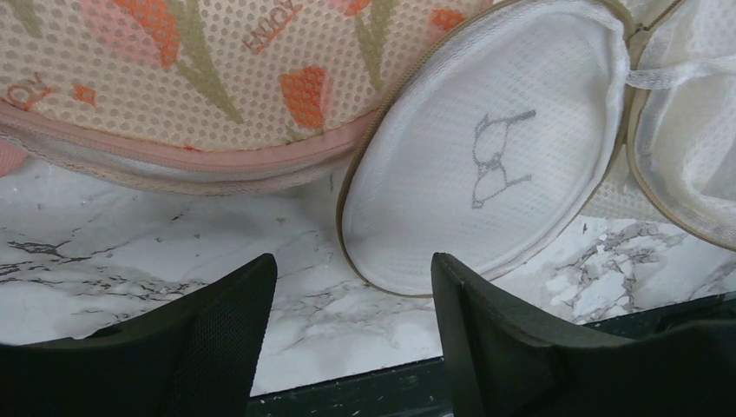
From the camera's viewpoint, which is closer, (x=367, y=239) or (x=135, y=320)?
(x=135, y=320)

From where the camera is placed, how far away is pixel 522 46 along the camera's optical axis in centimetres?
15.2

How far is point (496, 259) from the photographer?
0.237m

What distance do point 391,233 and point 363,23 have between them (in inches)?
3.58

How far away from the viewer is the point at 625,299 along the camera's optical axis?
1.075ft

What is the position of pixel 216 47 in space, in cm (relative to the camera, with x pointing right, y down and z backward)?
(-5.0, -5.3, -12.0)

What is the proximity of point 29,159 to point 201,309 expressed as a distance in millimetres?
100

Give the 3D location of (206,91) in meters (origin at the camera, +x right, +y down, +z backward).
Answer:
(-0.052, -0.039, -0.118)

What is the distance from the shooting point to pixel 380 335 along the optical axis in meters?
0.229

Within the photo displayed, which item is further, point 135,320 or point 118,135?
point 118,135

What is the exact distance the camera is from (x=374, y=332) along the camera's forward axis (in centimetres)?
22.6

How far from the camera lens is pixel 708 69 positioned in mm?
162

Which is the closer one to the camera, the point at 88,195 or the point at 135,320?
the point at 135,320

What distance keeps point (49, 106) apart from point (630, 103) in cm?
23.0

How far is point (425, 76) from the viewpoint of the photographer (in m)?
0.122

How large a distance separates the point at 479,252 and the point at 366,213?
0.349 feet

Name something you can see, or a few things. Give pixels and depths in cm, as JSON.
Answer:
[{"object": "peach floral pouch", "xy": [217, 78], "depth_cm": 12.0}]

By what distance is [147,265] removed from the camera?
0.522 ft
